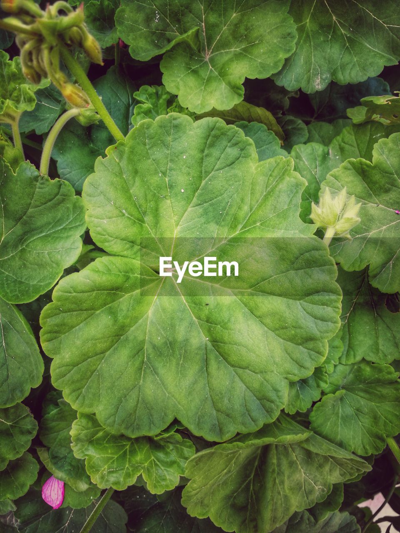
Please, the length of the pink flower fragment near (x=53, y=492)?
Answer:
Around 13 mm.
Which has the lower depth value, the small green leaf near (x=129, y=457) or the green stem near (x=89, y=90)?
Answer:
The green stem.
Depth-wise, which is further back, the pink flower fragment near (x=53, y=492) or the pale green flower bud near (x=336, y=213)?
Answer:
The pink flower fragment.
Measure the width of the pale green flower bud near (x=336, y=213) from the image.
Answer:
Around 17 mm.
